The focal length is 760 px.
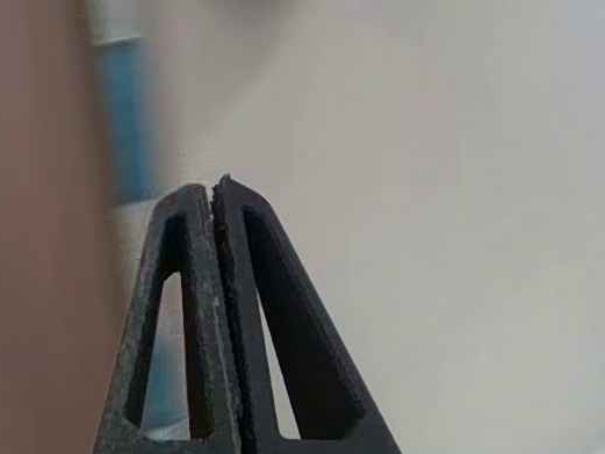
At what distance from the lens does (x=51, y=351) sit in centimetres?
75.6

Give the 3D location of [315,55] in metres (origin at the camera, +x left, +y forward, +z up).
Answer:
(-0.007, 0.587, 0.129)

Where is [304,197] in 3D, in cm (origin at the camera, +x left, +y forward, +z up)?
(0.1, 66.6, 2.5)

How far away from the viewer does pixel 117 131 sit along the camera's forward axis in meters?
0.623

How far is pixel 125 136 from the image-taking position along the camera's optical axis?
24.35 inches

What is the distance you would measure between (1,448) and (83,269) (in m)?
0.237

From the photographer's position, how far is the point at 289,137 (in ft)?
2.040

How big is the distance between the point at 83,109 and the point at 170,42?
143 millimetres

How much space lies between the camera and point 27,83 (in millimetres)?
623

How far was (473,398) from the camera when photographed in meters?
0.972

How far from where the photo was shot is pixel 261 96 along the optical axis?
1.936ft

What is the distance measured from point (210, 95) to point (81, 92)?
12.9cm

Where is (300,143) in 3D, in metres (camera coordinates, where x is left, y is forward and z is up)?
(0.004, 0.628, 0.068)

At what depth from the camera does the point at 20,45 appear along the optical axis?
1.997 feet

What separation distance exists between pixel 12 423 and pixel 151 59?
0.448m

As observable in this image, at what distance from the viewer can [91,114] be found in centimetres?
63.1
